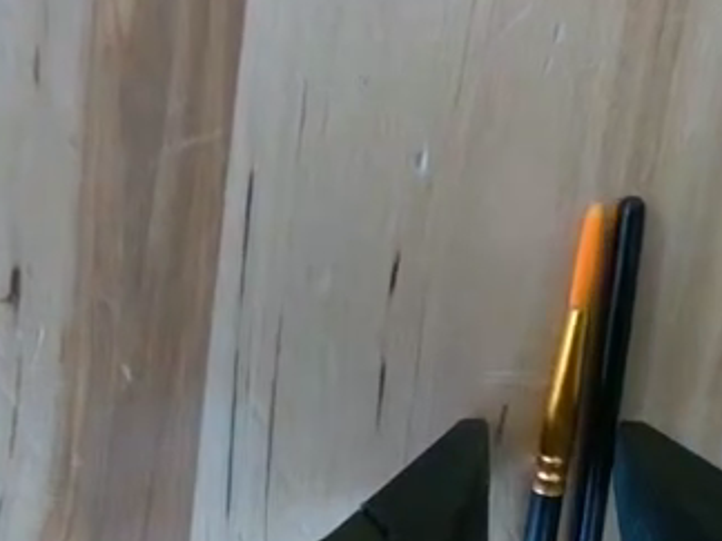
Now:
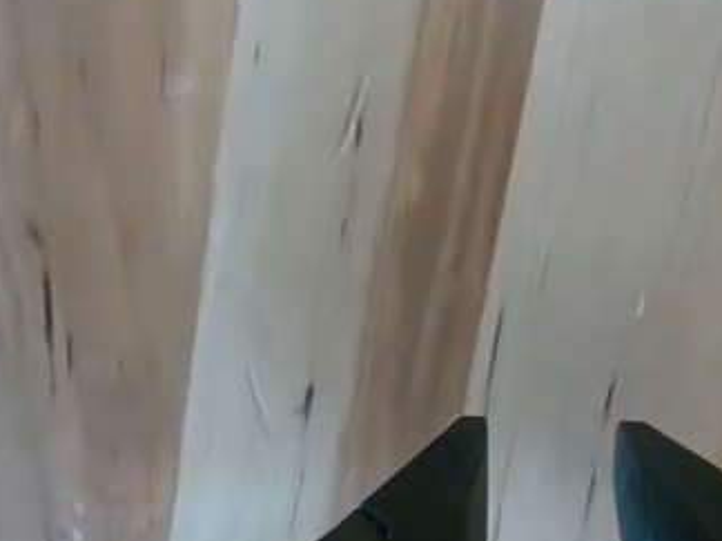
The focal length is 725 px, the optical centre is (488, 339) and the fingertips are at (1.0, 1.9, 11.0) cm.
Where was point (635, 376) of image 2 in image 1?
[423, 248]
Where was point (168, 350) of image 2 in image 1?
out of view
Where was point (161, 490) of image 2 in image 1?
out of view
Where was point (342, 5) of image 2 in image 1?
out of view
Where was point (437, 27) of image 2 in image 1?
out of view
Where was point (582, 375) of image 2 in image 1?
[360, 250]
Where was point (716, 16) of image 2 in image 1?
out of view
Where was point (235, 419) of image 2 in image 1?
out of view
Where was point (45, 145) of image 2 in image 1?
out of view
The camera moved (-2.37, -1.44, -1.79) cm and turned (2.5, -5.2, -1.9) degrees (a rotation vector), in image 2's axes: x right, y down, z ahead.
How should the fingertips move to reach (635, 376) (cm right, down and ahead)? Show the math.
In image 1: (423, 248)
Lens distortion: small
Without the rotation = (423, 248) rotated by (-2.5, 5.2, 1.9) degrees = (492, 279)
Disparity in x = 492 − 635 = -143 px
Pixels from centre = 492 − 488 = 4 px
Depth = (focal length × move right − pixels from centre × move ahead) ÷ disparity = (725 × (-2.37) − 4 × (-1.79)) ÷ (-143) = (-1718.25 − (-7.16)) ÷ (-143) = -1711.09 ÷ (-143) = 12.0 cm
Right of the camera = (x − centre x) × depth ÷ focal length = (635 − 488) × 12.0 ÷ 725 = 2.4 cm
Down from the camera = (y − centre y) × depth ÷ focal length = (376 − 339) × 12.0 ÷ 725 = 0.6 cm
Offset = (right, down, depth) − fingertips = (2.4, 0.6, 12.0) − (1.0, 1.9, 11.0) = (1.4, -1.3, 1.0) cm
Between the fingers? maybe
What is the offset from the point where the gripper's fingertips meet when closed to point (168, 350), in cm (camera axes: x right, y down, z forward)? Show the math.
In image 1: out of view, so can't triangulate
Depth by eye ≈ 11.3 cm
Right of the camera = (x − centre x) × depth ÷ focal length = (168 − 488) × 11.3 ÷ 725 = -5.0 cm
Down from the camera = (y − centre y) × depth ÷ focal length = (350 − 339) × 11.3 ÷ 725 = 0.2 cm
Offset = (right, down, depth) − fingertips = (-5.0, 0.2, 11.3) − (1.0, 1.9, 11.0) = (-6.0, -1.7, 0.3) cm
Between the fingers? no
